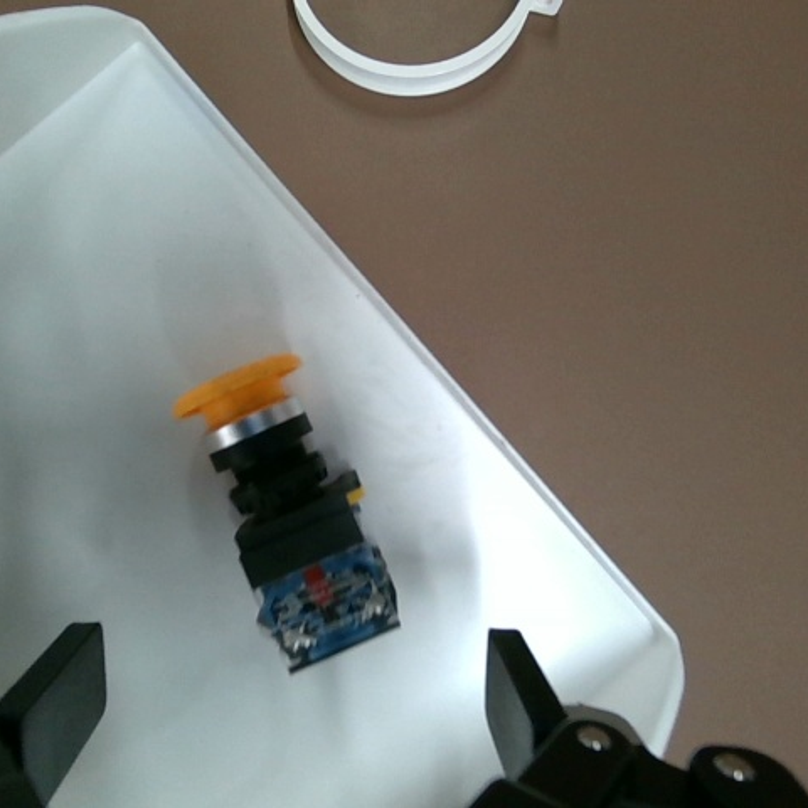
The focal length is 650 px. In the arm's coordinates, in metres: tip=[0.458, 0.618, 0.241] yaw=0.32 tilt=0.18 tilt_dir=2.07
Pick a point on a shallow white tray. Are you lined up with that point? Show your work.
Shallow white tray: pixel (46, 243)
Where the gripper would land: (304, 632)
Gap right in the image ≈ -0.087 m
Gap up in the image ≈ 0.117 m
Image right, in the arm's axes = (cos(yaw), sin(yaw)) = (cos(0.32), sin(0.32)) = (0.949, 0.315)
Image up, in the arm's axes = (-sin(yaw), cos(yaw)) = (-0.315, 0.949)
Move = gap right × image right + gap up × image up = -0.087 × (0.949, 0.315) + 0.117 × (-0.315, 0.949) = (-0.119, 0.084) m
Goal = tip + move = (0.458, 0.618) + (-0.119, 0.084) = (0.339, 0.702) m
Distance to move = √((-0.119)² + 0.084²) = 0.146 m
Lined up (within 0.02 m)? 0.146 ≥ 0.02, so no
